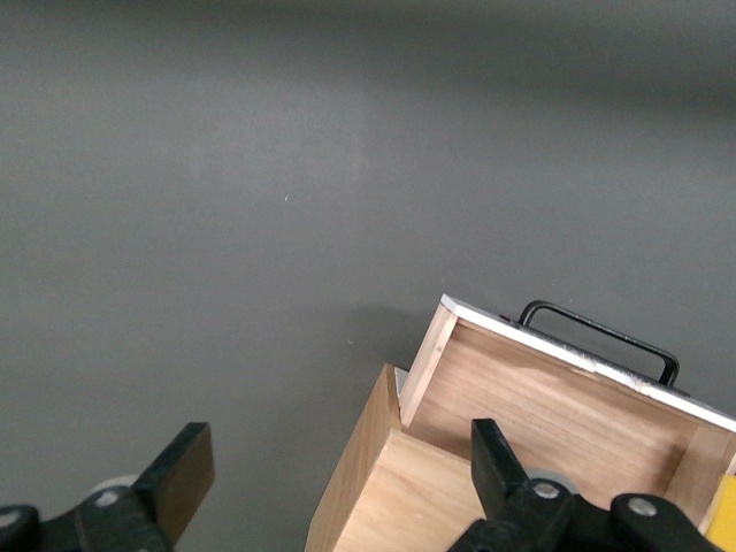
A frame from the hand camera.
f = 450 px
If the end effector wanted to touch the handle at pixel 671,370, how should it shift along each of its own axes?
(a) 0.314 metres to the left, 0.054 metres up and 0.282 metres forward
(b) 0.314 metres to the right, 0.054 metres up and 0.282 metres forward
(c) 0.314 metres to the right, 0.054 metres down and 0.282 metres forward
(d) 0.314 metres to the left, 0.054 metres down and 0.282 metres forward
c

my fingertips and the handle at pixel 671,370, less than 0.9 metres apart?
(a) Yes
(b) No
a

